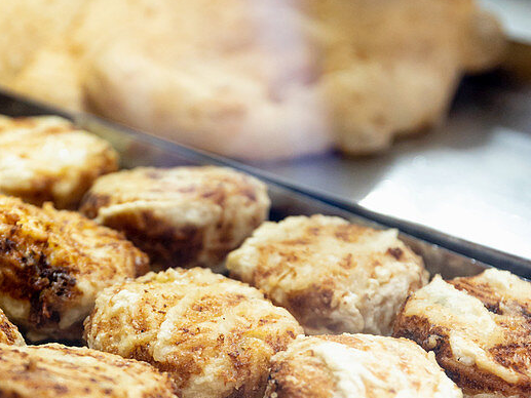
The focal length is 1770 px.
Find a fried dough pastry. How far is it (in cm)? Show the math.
Location: (288, 44)
Edges: (84, 65), (498, 28)
Apparent size = √((498 − 84)² + (65 − 28)²) = 416 px
Physical size ≈ 22.4 cm
Depth = focal length × physical size / apparent size = 1770 × 22.4 / 416 = 95.3 cm
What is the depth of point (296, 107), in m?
0.898
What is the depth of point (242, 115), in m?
0.884
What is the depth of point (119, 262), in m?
0.725
